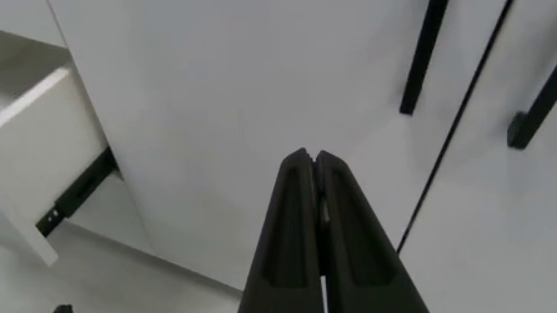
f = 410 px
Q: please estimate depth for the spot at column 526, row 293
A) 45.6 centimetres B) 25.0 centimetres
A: A) 45.6 centimetres
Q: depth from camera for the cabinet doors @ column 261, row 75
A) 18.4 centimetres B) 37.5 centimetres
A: B) 37.5 centimetres
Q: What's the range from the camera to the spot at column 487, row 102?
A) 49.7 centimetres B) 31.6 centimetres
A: B) 31.6 centimetres
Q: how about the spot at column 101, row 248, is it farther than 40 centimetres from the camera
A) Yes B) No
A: A) Yes
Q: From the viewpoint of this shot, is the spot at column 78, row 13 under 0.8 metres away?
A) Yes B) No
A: A) Yes
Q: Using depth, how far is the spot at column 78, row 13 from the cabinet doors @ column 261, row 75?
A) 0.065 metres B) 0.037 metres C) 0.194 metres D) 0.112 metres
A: C) 0.194 metres
